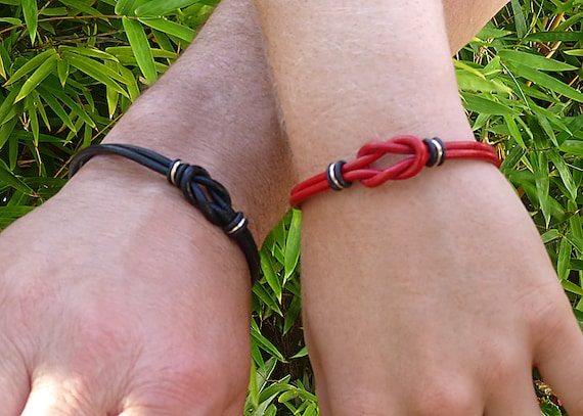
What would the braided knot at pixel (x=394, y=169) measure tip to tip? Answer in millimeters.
~23 millimetres
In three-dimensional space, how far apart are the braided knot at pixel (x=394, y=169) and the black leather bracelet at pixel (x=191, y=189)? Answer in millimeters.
~70 millimetres
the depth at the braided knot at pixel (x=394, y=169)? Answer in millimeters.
~324 millimetres
